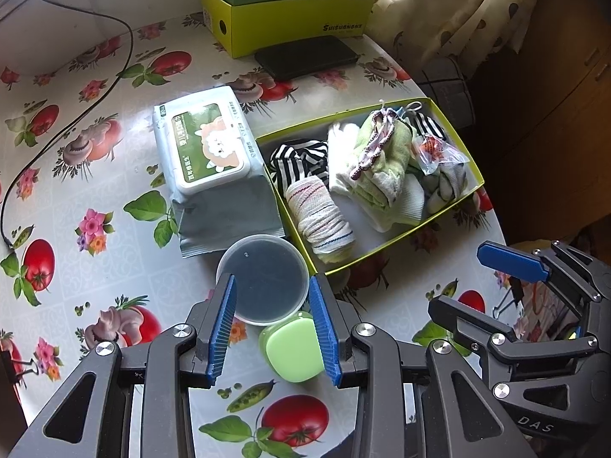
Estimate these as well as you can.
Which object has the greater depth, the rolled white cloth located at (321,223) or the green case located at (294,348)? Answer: rolled white cloth
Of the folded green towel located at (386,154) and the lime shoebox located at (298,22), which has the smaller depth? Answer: folded green towel
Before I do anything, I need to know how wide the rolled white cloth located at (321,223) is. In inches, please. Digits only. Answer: 1.7
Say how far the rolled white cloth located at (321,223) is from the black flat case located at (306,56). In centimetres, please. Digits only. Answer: 28.4
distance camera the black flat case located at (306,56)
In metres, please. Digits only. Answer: 0.349
